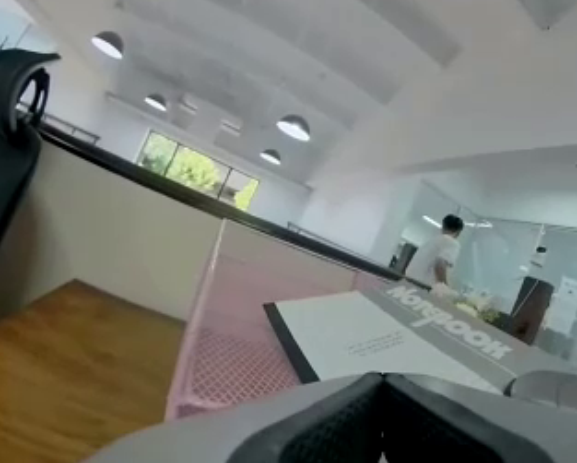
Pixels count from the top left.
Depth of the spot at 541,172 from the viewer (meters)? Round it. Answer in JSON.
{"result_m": 2.3}
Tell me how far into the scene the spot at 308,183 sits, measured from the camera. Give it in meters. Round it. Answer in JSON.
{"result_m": 5.7}
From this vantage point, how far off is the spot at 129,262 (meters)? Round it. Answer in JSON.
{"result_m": 0.7}
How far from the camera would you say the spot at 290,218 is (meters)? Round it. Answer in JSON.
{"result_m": 5.9}
